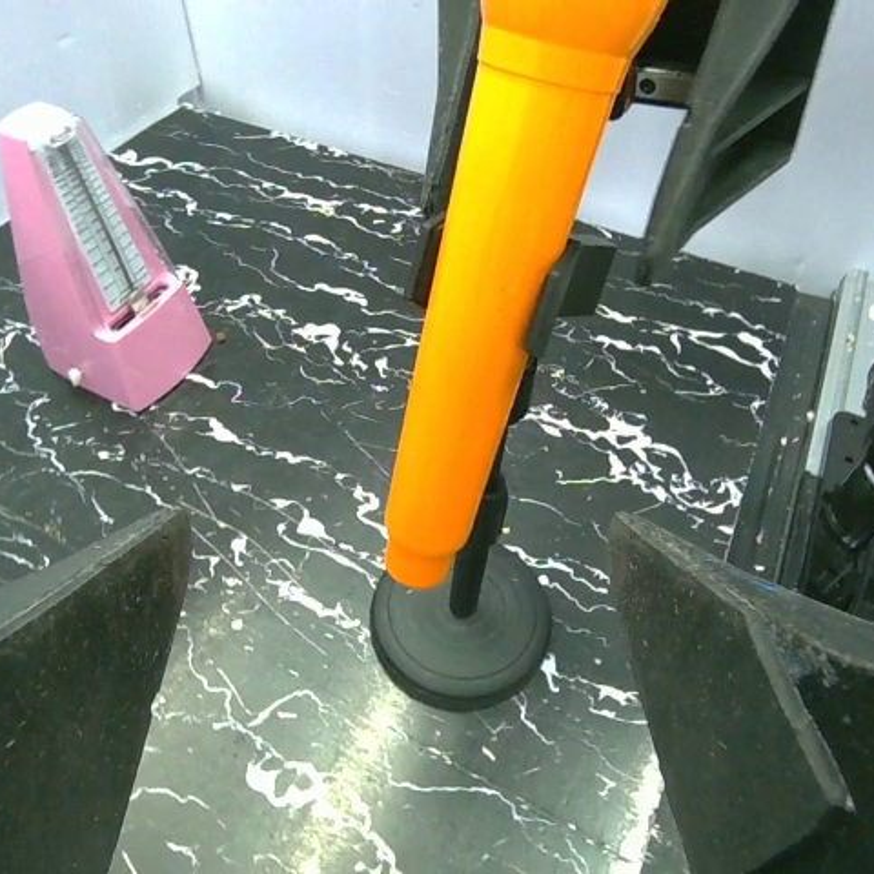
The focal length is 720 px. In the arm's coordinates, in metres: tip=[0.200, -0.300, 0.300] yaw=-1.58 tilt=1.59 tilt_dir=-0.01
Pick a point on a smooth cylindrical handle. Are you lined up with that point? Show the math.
Smooth cylindrical handle: at (552, 59)
Going straight down, the gripper lands at: (388, 838)
Offset right in the picture ~ 0.033 m
Offset up in the picture ~ 0.087 m
Picture right, in the arm's axes = (cos(yaw), sin(yaw)) = (cos(-1.58), sin(-1.58)) = (-0.009, -1.000)
Picture up, in the arm's axes = (-sin(yaw), cos(yaw)) = (1.000, -0.009)
Move = offset right * picture right + offset up * picture up = 0.033 * (-0.009, -1.000) + 0.087 * (1.000, -0.009) = (0.087, -0.034) m
Goal = tip + move = (0.200, -0.300) + (0.087, -0.034) = (0.287, -0.334) m
Distance to move = sqrt(0.087**2 + (-0.034)**2) = 0.093 m
Lined up (within 0.02 m)? 0.093 >= 0.02, so no
